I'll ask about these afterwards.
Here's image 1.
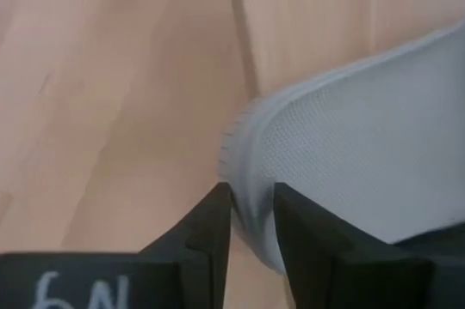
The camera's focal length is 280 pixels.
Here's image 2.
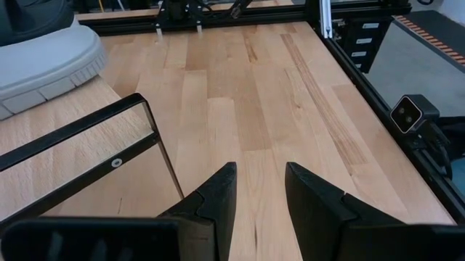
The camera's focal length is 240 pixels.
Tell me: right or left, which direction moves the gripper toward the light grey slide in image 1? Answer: right
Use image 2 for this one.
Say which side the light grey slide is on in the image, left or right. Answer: left
